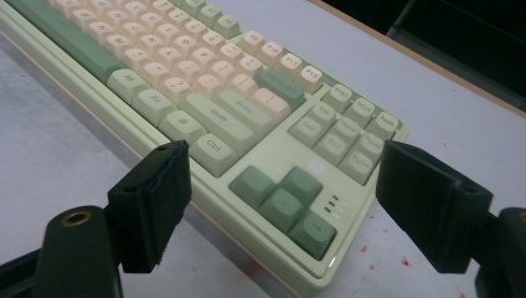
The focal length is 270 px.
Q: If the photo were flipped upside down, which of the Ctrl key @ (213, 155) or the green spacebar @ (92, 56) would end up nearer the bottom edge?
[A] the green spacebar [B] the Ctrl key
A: A
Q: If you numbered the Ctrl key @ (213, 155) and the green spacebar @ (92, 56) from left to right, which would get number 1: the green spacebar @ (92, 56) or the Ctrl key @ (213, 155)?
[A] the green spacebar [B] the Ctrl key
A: A
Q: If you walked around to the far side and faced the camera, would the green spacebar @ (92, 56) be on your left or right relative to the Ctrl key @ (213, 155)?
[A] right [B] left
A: A
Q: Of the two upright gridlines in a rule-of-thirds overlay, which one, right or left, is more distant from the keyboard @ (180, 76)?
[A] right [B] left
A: A
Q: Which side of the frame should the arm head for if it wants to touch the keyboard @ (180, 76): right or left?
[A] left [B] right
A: A
